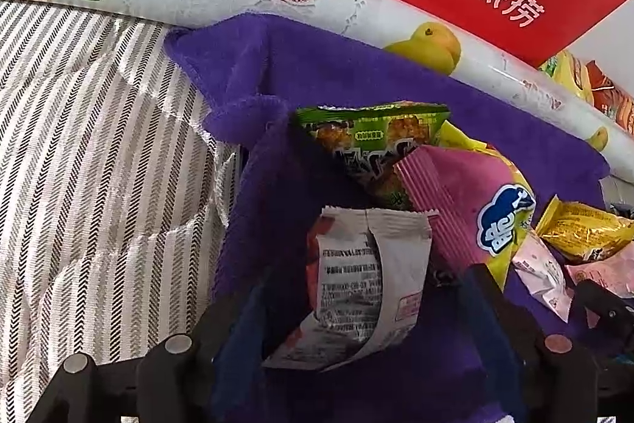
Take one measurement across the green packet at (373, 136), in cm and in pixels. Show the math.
Physical size ≈ 3.6 cm
Endpoints: (372, 106), (377, 182)
Size in the image = √((377 − 372)² + (182 − 106)²) = 76 px
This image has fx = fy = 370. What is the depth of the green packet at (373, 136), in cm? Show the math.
Depth = focal length × physical size ÷ size in the image = 370 × 3.6 ÷ 76 = 17.5 cm
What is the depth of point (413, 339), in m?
0.17
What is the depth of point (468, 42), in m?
0.24
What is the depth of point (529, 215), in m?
0.17
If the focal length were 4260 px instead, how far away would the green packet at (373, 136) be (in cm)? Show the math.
Depth = focal length × physical size ÷ size in the image = 4260 × 3.6 ÷ 76 = 201.8 cm
